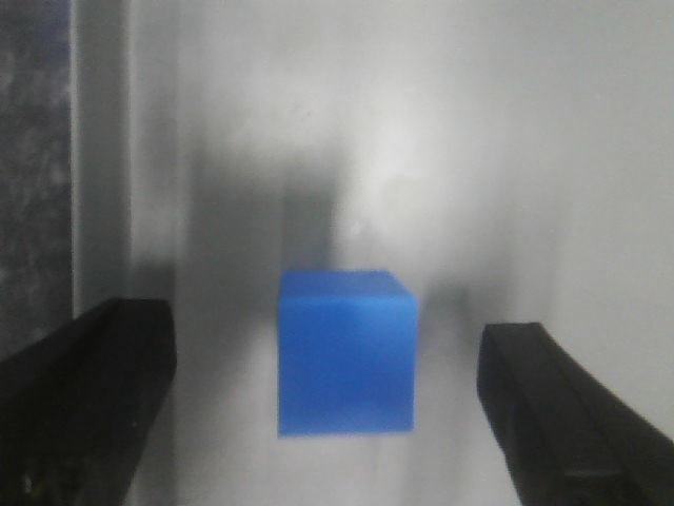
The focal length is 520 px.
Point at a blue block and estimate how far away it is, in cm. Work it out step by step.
Location: (348, 322)
Edge pixels: (279, 353), (415, 353)
Size in pixels = 415 - 279 = 136 px
Physical size ≈ 3.4 cm
Depth = focal length × physical size / size in pixels = 520 × 3.4 / 136 = 13.0 cm
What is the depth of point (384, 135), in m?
0.16
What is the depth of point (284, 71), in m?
0.15
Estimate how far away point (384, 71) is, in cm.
15.8
